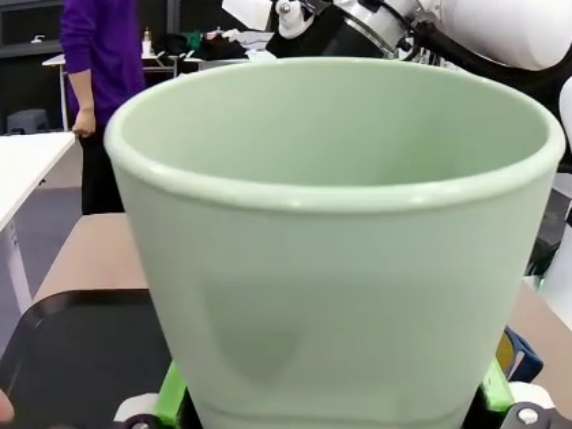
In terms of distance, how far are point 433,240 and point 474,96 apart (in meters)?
0.059

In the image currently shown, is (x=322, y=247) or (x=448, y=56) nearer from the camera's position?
(x=322, y=247)

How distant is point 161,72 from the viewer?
3.646m

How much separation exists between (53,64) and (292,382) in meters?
4.328

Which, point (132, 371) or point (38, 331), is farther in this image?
point (38, 331)

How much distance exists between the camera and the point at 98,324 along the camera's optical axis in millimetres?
476

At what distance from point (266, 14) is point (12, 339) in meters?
0.382

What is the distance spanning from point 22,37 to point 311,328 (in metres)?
4.886

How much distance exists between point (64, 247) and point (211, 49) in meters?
3.399

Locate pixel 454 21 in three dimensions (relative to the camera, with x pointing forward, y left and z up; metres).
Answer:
(0.404, -0.149, 0.176)

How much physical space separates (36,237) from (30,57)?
243.5 centimetres

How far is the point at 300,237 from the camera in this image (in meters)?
0.060

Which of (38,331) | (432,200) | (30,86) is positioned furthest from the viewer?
(30,86)

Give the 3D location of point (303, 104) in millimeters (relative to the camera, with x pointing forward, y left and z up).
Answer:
(126, -4, 29)

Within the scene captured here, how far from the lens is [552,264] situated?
0.717 metres

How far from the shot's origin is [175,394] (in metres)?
0.110

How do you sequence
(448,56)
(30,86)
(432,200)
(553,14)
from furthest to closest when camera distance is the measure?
(30,86) → (448,56) → (553,14) → (432,200)

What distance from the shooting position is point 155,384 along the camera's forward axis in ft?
1.321

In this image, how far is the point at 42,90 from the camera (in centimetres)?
415.3

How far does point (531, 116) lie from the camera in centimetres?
8.7

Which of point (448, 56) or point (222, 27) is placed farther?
point (222, 27)

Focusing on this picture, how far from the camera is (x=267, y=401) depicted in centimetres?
8.0

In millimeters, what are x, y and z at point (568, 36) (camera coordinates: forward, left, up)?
(370, -249, 161)
